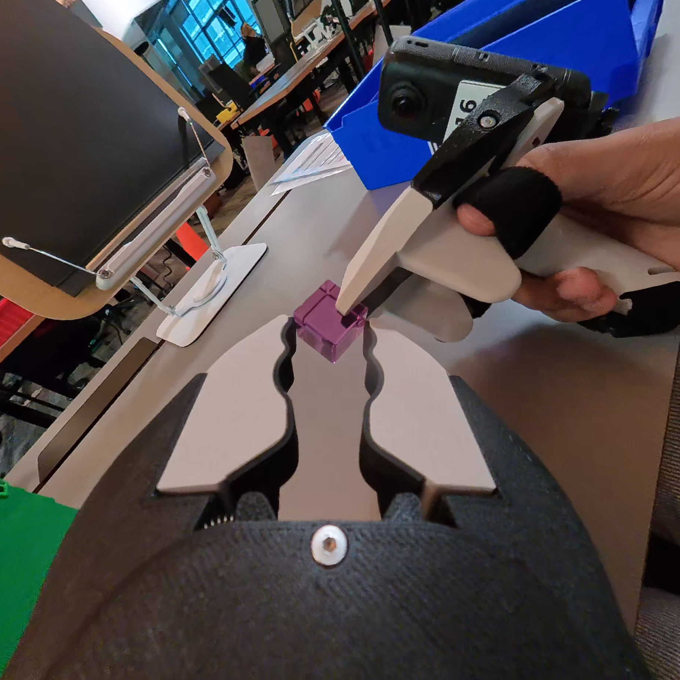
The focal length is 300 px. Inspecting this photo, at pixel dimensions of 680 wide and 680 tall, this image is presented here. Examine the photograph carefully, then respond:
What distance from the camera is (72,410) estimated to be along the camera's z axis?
53.9 cm

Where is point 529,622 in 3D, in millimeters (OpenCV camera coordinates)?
(27, 40, 42)

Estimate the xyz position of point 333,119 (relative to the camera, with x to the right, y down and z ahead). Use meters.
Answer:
(-0.010, -0.284, 0.386)

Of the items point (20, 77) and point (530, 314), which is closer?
point (530, 314)

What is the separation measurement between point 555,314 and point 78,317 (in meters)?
0.462

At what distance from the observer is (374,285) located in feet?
0.416

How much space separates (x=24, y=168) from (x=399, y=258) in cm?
45.6

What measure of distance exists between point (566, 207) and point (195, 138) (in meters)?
0.462

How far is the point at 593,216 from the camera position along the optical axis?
0.469 feet

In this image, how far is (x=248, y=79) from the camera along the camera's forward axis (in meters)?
4.654

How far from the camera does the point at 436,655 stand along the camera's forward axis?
0.039 m

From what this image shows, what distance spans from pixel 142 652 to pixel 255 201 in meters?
0.808

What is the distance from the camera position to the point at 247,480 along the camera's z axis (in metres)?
0.065

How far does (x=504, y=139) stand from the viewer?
0.120m

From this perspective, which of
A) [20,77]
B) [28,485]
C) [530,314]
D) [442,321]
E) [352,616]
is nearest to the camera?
[352,616]

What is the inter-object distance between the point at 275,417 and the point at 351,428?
0.509 ft

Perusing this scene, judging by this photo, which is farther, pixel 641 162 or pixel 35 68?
pixel 35 68

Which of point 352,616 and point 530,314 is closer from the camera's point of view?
point 352,616

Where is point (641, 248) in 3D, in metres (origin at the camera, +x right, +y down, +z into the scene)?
(0.134, -0.041, 0.136)

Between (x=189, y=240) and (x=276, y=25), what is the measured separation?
6.679ft

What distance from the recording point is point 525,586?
0.045 metres

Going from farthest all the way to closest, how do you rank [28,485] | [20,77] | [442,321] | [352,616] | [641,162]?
[28,485] > [20,77] > [442,321] > [641,162] > [352,616]

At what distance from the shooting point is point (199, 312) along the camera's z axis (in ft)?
1.625
